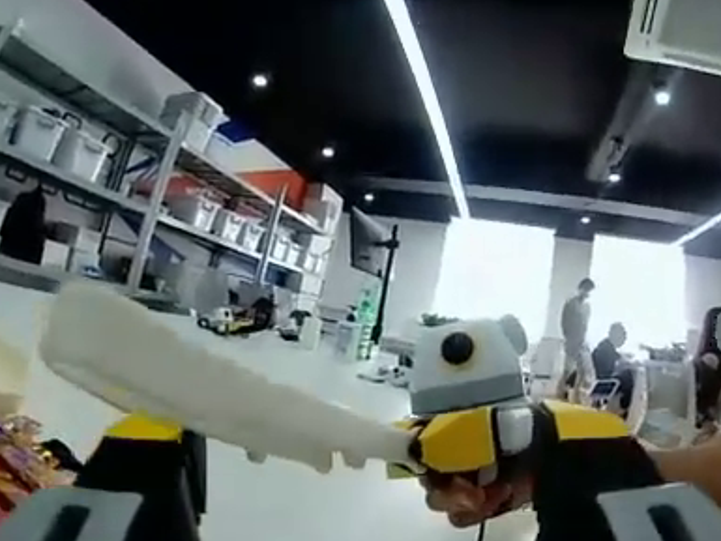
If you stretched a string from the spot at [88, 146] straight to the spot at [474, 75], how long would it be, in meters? 2.88 m or so.
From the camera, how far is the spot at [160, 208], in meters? 2.61 m.
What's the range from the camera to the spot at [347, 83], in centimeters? 327 cm or so.
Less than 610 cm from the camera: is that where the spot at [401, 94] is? yes
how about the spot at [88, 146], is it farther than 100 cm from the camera yes
